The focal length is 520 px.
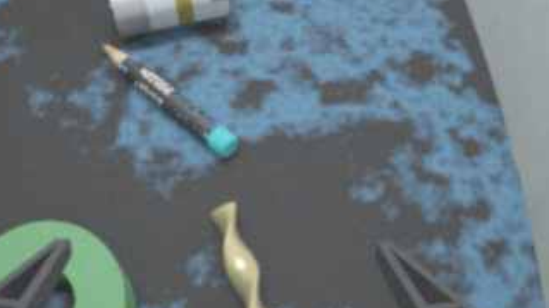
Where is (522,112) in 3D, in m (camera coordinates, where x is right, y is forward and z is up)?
(0.318, 0.611, 0.051)

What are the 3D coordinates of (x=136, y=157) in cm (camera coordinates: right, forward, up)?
(-6.3, 23.2, -0.2)

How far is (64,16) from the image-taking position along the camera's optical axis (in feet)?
0.947

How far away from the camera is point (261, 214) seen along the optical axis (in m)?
0.217

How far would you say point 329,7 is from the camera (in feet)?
0.953

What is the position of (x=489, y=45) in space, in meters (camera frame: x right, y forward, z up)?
(0.321, 0.713, 0.158)

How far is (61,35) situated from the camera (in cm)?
27.9

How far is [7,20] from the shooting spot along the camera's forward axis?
0.289 m

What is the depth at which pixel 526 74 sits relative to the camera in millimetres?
598

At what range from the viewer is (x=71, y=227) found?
0.191m

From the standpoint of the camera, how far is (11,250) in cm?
18.4

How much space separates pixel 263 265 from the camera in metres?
0.204
